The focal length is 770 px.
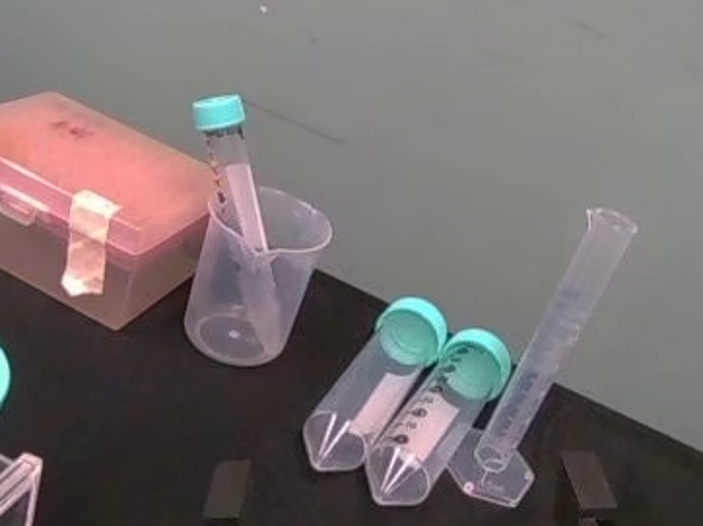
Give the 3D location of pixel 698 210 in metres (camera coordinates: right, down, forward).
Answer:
(0.273, -0.042, 0.595)

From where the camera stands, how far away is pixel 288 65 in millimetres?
669

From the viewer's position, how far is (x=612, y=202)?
61.4 centimetres

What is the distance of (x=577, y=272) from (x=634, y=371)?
425 mm

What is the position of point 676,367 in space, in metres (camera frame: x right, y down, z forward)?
(0.277, 0.089, 0.652)

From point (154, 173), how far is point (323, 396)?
0.423ft

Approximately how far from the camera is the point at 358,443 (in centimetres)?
30.5

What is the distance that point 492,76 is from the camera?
611 mm

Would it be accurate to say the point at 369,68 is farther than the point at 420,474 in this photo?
Yes

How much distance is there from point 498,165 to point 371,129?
0.11 metres

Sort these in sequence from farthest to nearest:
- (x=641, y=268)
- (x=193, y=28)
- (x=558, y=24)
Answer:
(x=193, y=28) → (x=641, y=268) → (x=558, y=24)

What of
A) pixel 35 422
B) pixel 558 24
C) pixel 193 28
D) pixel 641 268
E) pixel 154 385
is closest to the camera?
pixel 35 422

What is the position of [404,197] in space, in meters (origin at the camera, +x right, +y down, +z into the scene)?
(0.047, -0.059, 0.677)

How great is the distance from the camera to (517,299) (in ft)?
2.22

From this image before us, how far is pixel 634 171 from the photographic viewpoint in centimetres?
60.1

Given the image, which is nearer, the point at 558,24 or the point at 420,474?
the point at 420,474

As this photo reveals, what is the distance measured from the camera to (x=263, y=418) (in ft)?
1.06

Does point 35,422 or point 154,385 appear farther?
point 154,385

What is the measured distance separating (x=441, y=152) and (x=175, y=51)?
267 mm

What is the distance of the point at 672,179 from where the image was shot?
0.59 meters

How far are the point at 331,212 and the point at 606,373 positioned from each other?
0.28m

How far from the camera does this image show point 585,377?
68.5 cm

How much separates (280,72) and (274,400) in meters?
0.41
